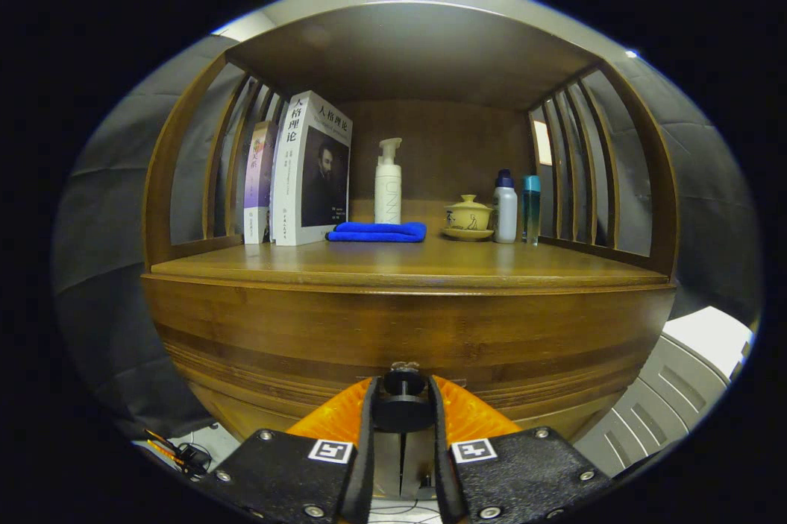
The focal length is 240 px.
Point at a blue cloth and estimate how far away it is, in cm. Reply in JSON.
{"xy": [354, 232], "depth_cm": 33.4}
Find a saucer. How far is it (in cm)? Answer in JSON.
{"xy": [460, 233], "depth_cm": 35.5}
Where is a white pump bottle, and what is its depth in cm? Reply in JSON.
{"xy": [387, 196], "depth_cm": 36.0}
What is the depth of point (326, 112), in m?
0.276
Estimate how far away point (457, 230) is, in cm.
35.5
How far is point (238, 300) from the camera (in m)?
0.141
